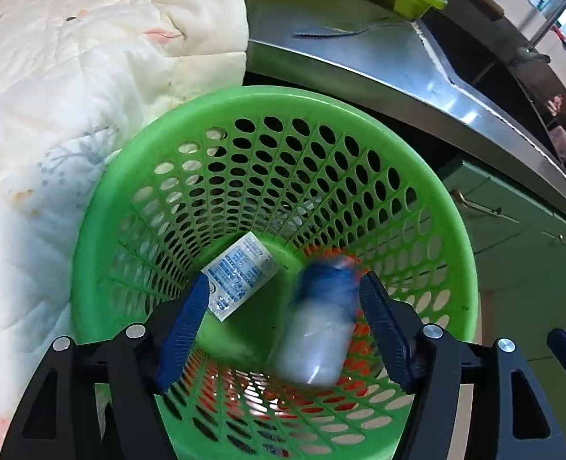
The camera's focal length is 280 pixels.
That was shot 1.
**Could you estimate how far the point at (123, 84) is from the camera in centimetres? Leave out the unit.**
12

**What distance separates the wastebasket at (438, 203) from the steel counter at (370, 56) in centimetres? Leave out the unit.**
14

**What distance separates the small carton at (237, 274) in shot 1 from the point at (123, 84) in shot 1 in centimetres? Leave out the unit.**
26

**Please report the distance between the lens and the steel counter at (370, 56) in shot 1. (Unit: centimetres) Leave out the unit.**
20

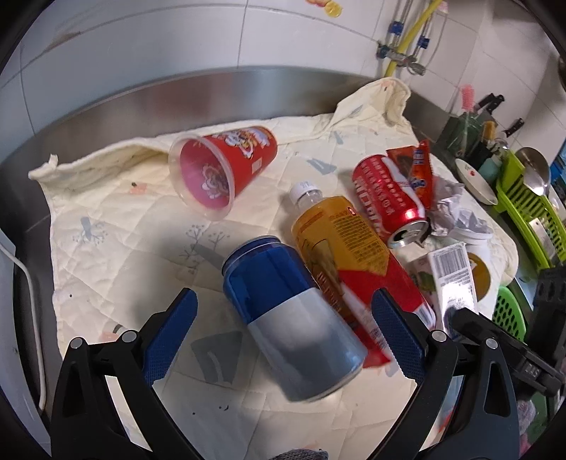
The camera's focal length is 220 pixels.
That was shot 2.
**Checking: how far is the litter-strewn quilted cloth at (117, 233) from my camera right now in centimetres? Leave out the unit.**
19

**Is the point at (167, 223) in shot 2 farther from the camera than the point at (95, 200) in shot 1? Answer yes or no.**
yes

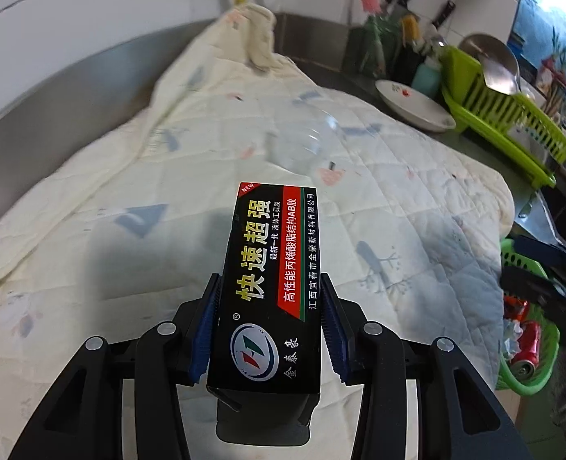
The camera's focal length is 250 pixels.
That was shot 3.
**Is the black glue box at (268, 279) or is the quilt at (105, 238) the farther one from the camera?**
quilt

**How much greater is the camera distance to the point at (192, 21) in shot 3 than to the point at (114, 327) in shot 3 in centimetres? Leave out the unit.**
14

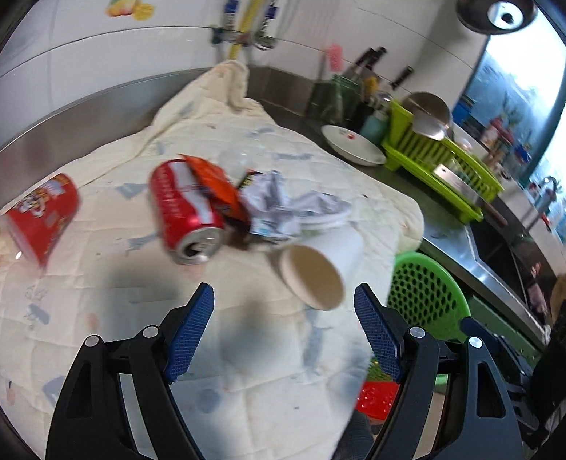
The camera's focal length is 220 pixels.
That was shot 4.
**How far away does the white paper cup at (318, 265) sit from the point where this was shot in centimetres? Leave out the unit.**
20

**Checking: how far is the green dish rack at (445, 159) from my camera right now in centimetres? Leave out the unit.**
46

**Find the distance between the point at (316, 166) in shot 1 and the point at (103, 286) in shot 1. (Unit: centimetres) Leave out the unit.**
21

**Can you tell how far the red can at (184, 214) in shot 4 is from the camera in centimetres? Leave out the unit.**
18

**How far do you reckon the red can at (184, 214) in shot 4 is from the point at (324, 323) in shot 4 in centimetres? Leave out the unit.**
17

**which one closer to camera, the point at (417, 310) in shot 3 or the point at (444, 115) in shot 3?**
point at (417, 310) in shot 3

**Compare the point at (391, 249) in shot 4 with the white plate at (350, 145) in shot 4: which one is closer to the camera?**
point at (391, 249) in shot 4

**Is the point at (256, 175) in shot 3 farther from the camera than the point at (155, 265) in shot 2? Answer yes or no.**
yes

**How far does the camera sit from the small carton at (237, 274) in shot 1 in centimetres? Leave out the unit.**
33

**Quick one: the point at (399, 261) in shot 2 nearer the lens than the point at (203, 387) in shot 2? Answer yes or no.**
no

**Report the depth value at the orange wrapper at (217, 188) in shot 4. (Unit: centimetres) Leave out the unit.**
21

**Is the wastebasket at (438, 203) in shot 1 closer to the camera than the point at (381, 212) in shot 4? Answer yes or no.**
yes

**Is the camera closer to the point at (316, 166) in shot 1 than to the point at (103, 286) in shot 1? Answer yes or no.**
no

